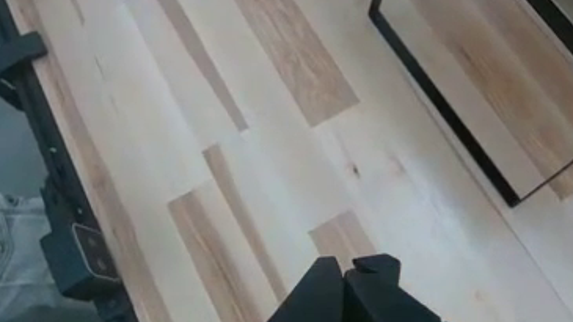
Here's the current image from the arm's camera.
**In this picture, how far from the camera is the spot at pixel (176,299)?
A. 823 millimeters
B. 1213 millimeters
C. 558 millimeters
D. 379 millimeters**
D

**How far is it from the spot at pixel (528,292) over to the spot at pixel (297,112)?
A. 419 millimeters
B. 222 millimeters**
B

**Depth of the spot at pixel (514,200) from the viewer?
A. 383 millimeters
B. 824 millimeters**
A

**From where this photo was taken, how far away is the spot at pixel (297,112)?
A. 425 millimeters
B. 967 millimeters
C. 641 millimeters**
A

